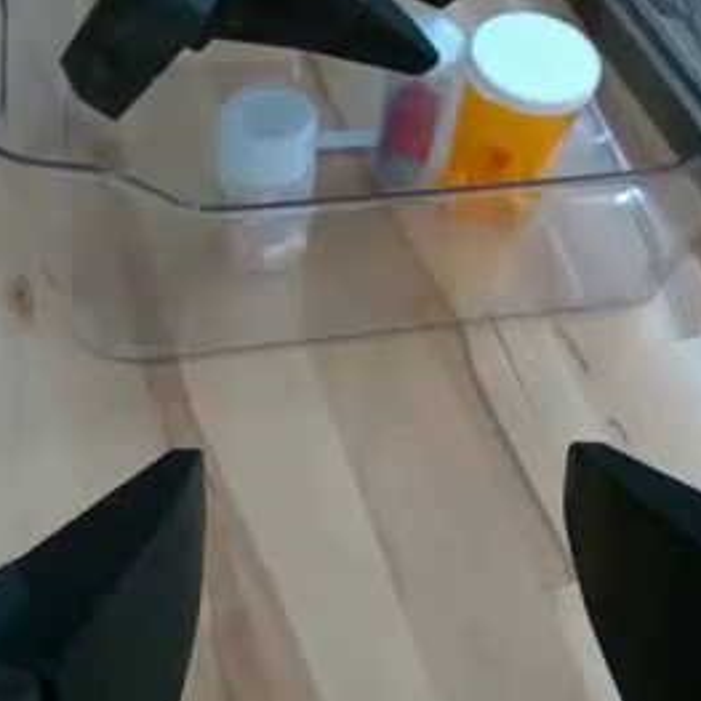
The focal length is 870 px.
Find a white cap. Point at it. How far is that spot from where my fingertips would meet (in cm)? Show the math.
Where the fingertips would meet: at (405, 491), depth ≈ 10.9 cm
White cap: at (531, 51), depth ≈ 29.5 cm
Ahead = object depth − fingertip depth = 29.5 − 10.9 = 18.6 cm
Right of the fingertips ≈ 6.1 cm
Down from the fingertips ≈ -11.7 cm
Straight-line distance = √(ahead² + right² + down²) = √(18.6² + 6.1² + (-11.7)²) = 22.8 cm
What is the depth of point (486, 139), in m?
0.31
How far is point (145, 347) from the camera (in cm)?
30.2
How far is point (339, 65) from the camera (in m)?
0.39
